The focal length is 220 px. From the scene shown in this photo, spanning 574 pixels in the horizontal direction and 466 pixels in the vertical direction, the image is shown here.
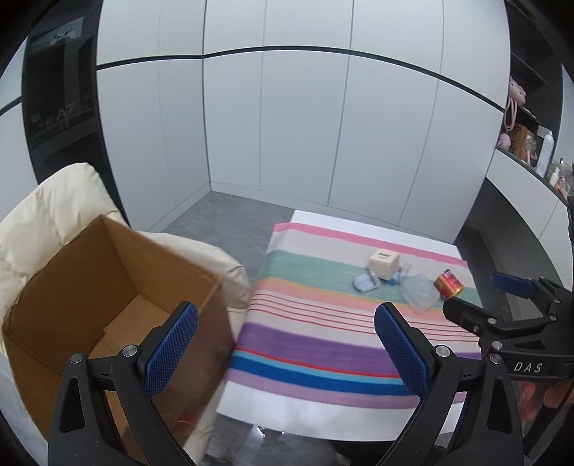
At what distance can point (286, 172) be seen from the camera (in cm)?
132.1

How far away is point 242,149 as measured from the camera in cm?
131.2

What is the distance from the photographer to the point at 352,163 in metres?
1.138

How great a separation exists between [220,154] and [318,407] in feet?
4.924

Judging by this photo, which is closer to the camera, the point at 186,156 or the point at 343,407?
the point at 343,407

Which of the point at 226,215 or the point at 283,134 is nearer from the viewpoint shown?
the point at 283,134

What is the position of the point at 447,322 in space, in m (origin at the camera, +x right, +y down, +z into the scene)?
(0.351, 0.173, 0.359)

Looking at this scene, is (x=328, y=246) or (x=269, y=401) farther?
(x=328, y=246)

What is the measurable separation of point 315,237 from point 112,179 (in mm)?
964

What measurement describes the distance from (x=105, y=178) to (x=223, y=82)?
0.876 m

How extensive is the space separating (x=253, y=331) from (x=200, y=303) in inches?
4.31

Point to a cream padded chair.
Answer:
(47,211)

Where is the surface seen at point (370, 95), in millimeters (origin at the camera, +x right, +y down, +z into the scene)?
(427, -734, 866)

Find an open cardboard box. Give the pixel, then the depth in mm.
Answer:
(108, 287), 321 mm

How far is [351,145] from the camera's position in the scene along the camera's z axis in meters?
1.074

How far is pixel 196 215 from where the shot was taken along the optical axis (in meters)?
1.361

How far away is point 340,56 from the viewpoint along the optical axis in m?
0.779

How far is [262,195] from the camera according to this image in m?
1.488

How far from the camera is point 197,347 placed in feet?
0.666
